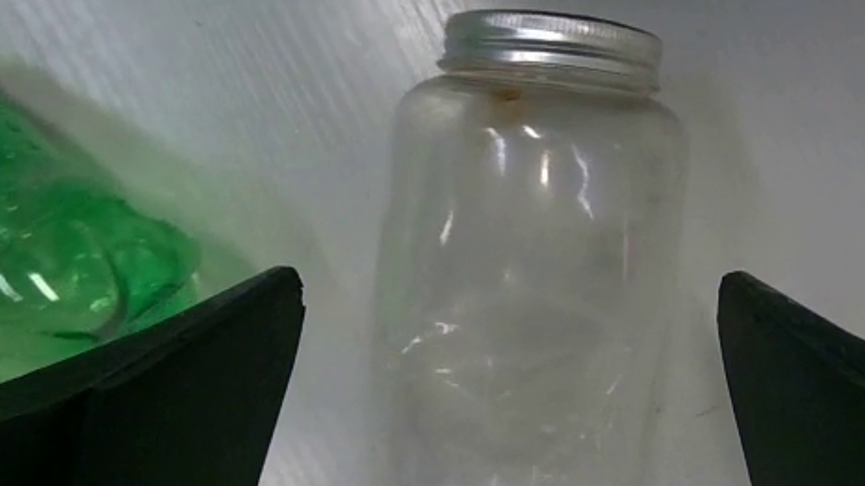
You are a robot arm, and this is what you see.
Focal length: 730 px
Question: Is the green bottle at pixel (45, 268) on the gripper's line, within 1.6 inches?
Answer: No

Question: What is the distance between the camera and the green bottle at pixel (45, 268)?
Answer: 6.1 inches

